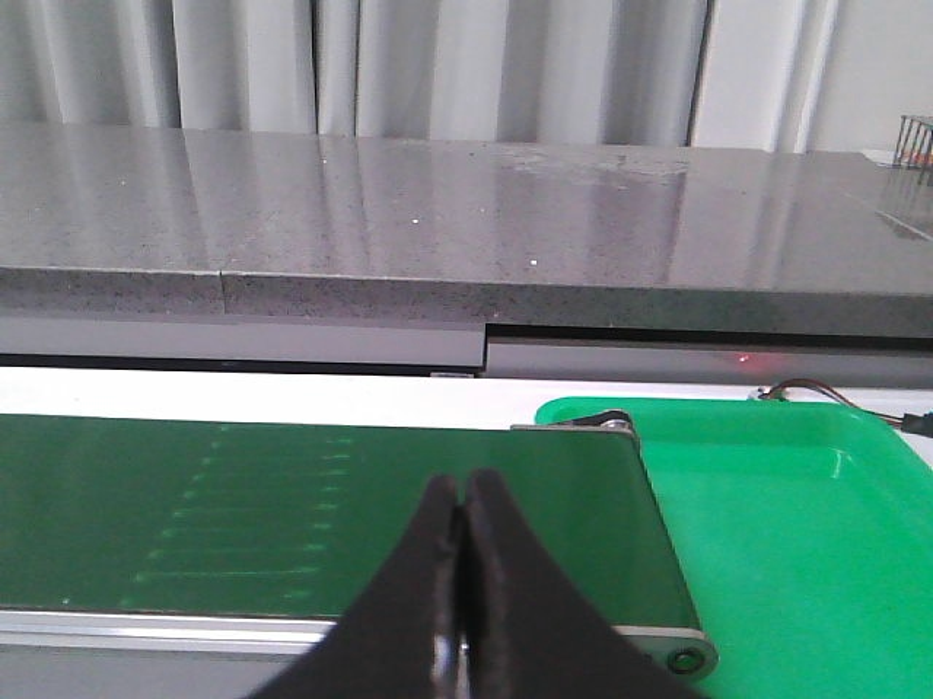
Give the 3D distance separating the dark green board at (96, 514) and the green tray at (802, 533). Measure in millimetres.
Straight-line distance, the dark green board at (96, 514) to the green tray at (802, 533): 415 mm.
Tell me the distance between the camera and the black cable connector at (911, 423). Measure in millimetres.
The black cable connector at (911, 423) lies at roughly 572 mm from the camera.
